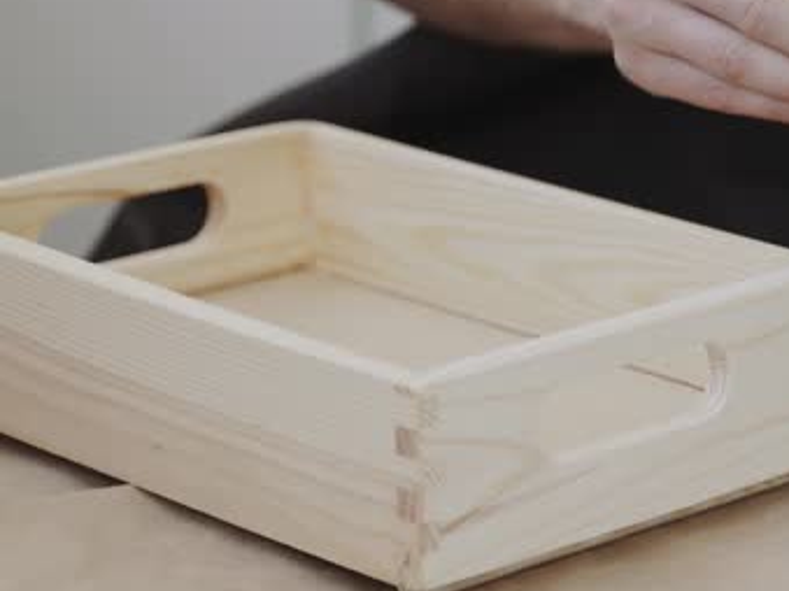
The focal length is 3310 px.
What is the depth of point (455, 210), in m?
1.35
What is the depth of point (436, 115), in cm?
162.0
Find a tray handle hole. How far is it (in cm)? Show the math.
Location: (631, 403)
Opposite edges: (536, 436), (727, 371)
Apparent size = √((727 - 536)² + (436 - 371)²) = 202 px
Real size ≈ 7.5 cm
Distance = focal length × real size / apparent size = 3310 × 7.5 / 202 = 122.9 cm
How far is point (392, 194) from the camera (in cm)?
138.9
